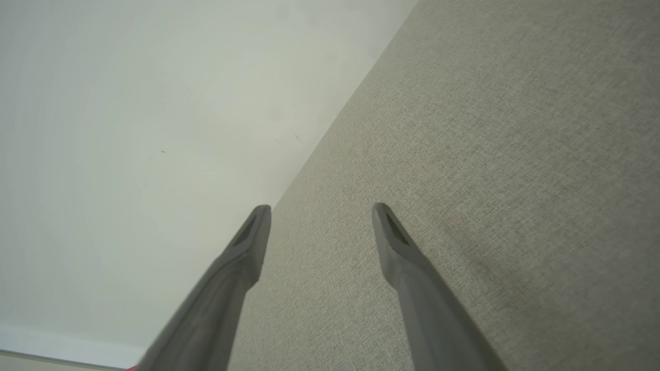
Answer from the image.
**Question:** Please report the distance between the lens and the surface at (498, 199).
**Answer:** ~13.9 cm

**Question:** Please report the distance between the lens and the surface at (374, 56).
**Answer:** ~51.3 cm

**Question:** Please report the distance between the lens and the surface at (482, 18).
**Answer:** ~20.5 cm

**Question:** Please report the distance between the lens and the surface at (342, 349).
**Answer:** ~19.1 cm

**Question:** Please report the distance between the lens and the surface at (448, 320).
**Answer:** ~6.0 cm

